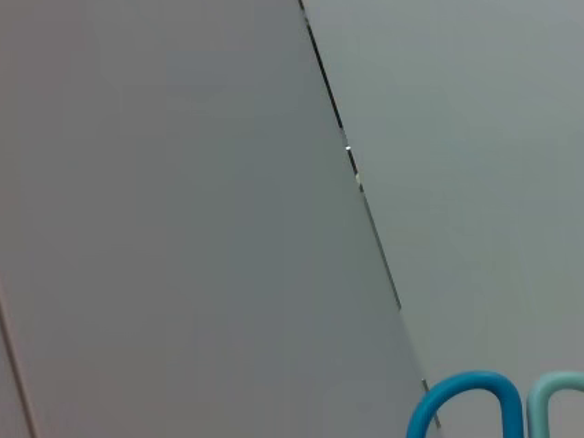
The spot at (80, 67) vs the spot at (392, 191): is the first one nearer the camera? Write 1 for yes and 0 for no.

1

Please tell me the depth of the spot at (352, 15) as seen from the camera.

0.779 meters

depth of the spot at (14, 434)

0.421 meters

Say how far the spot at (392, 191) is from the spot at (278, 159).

0.136 meters

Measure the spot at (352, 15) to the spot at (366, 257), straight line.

0.228 meters

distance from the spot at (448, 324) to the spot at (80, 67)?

0.392 meters

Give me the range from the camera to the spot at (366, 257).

0.746 meters

